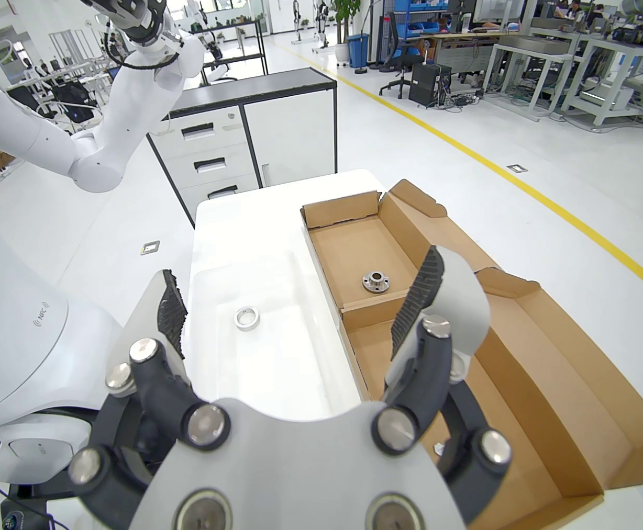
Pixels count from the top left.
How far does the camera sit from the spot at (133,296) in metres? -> Approx. 1.41 m
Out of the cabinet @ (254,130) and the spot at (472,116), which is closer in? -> The cabinet @ (254,130)
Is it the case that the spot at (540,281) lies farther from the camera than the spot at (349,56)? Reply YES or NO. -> NO
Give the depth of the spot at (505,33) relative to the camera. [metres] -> Approx. 2.81 m
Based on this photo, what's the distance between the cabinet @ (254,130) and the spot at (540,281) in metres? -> Approx. 1.61 m
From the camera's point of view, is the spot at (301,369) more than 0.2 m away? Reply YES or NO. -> YES
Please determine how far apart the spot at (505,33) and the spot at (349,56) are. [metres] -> Approx. 2.64 m
